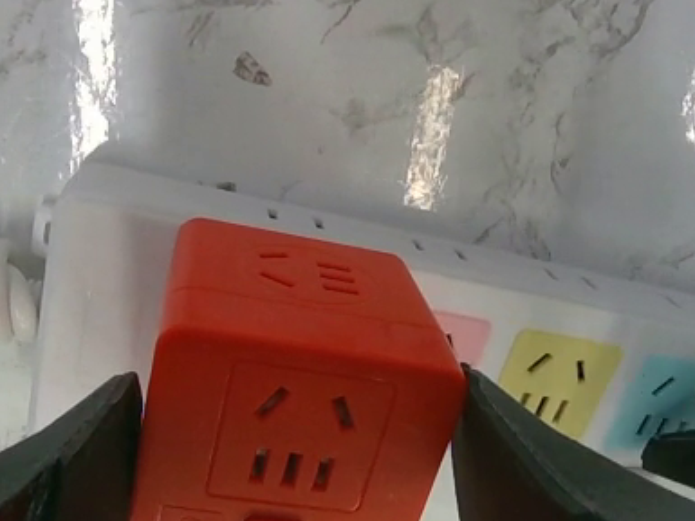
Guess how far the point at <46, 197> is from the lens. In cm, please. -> 19 cm
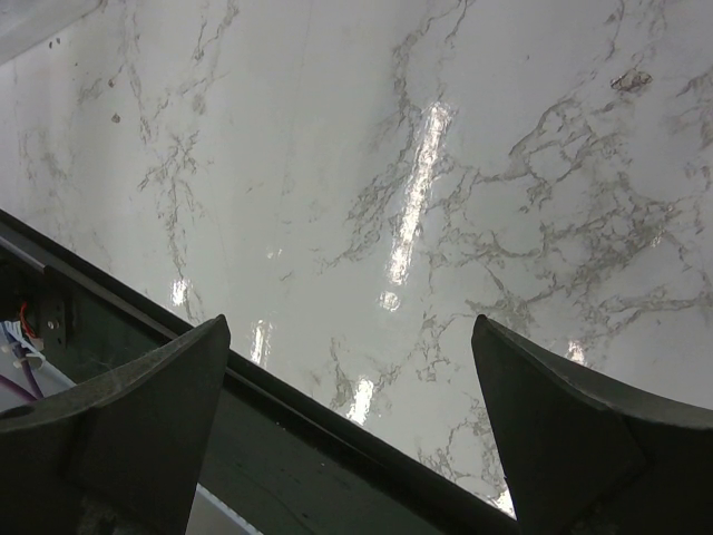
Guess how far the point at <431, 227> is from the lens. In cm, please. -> 23 cm
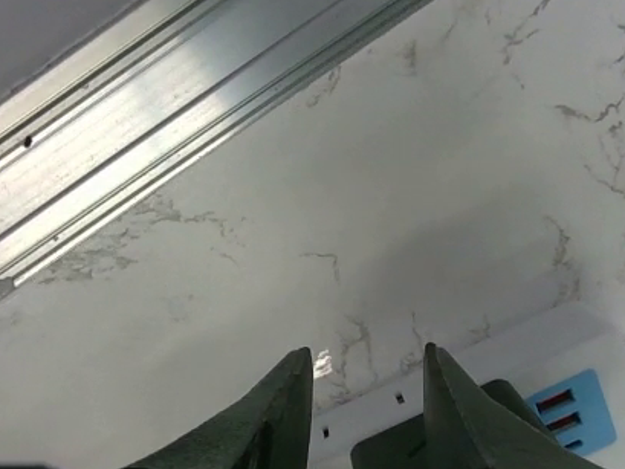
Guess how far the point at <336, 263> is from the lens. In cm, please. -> 21 cm
